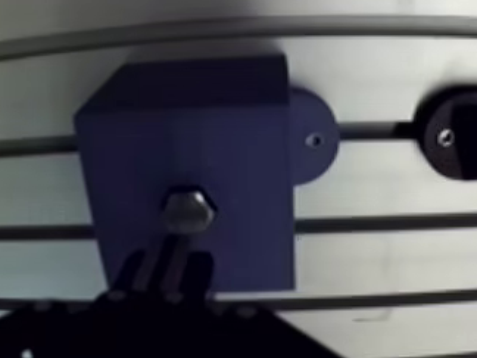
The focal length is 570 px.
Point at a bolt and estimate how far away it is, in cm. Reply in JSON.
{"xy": [190, 211], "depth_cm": 19.4}
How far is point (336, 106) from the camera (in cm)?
25.4
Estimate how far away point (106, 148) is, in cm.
18.8
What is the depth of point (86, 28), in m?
0.24
